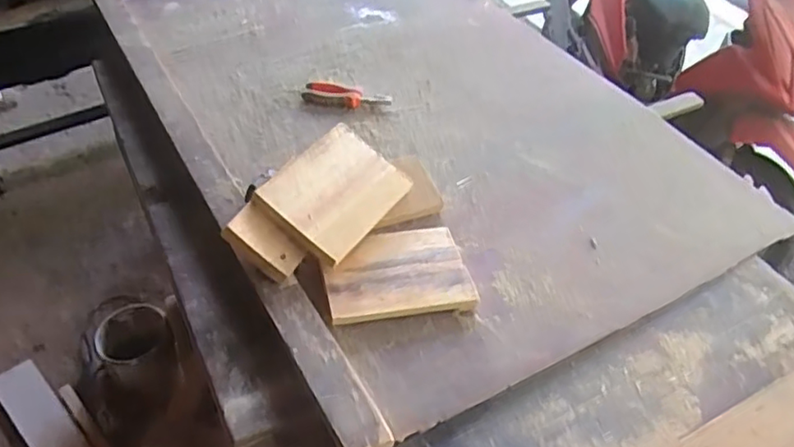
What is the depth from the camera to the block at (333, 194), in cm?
83.5
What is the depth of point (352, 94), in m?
1.115
